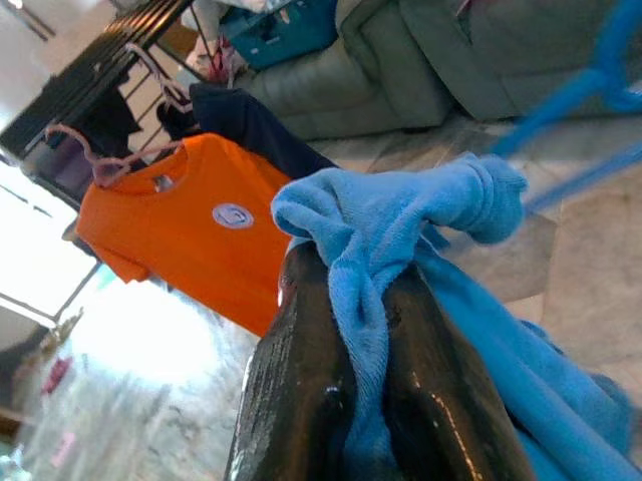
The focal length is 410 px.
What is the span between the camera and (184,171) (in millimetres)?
611

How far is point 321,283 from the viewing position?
0.233ft

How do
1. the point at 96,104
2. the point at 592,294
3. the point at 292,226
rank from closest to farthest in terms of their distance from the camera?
the point at 292,226 → the point at 96,104 → the point at 592,294

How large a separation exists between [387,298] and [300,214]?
0.027m

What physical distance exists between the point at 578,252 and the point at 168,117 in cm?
83.8

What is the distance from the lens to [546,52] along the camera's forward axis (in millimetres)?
849

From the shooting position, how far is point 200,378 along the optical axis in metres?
1.296

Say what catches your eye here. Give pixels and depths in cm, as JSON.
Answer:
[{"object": "cloth", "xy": [402, 226], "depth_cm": 7.5}]

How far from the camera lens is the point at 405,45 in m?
1.092

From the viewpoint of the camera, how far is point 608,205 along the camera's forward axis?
33.54 inches

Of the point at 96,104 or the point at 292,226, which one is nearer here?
the point at 292,226

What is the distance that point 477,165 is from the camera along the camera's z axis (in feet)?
0.299

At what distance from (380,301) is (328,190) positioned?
3.4cm

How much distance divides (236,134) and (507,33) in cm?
62.9

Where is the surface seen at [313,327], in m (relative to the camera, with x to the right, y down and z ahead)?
(-0.002, 0.014, 0.062)

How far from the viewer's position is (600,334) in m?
0.714

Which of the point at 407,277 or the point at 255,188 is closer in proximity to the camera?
the point at 407,277

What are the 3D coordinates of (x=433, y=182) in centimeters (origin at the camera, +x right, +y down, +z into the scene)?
(2.3, -1.2, 8.4)
